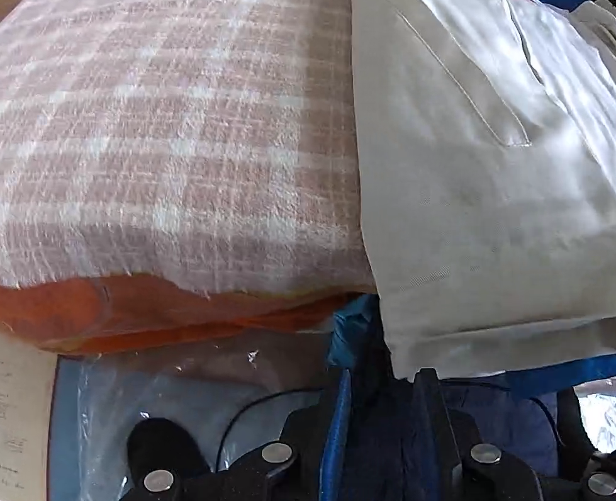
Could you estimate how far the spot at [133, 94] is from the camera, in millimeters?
Roughly 198 millimeters.
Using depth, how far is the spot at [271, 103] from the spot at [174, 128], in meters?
Straight line: 0.053 meters.
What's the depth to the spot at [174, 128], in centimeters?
Roughly 18.7 centimeters.
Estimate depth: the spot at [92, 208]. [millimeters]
I'd say 167 millimeters.
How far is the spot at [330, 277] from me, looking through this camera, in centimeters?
Its depth is about 18.3 centimeters.
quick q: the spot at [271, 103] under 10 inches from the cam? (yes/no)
Yes.
